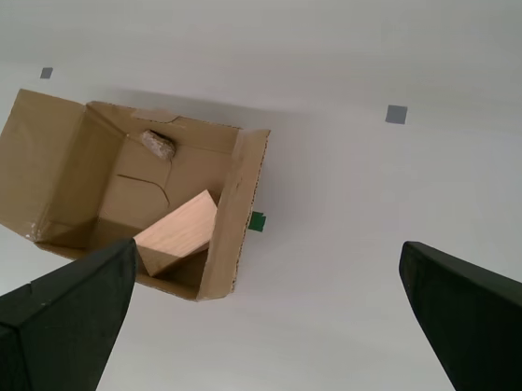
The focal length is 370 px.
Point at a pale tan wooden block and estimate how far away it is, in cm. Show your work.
Pixel: (185, 230)
Edge pixels: (167, 215), (191, 252)
Apparent size = √((191 − 167)² + (252 − 215)²) = 44 px
Physical size ≈ 5.9 cm
Distance = focal length × physical size ÷ apparent size = 370 × 5.9 ÷ 44 = 49.6 cm
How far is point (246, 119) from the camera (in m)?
0.550
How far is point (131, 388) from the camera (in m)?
0.498
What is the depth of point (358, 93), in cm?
51.6
